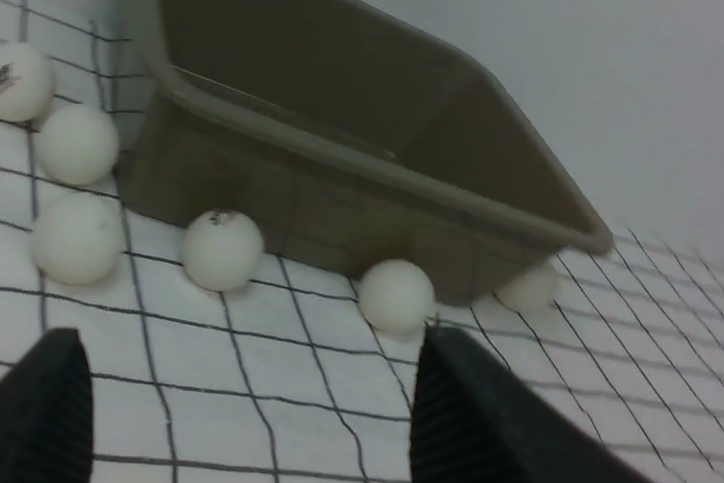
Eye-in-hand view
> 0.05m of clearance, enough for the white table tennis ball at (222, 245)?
Yep
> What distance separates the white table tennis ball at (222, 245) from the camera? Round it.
~17in
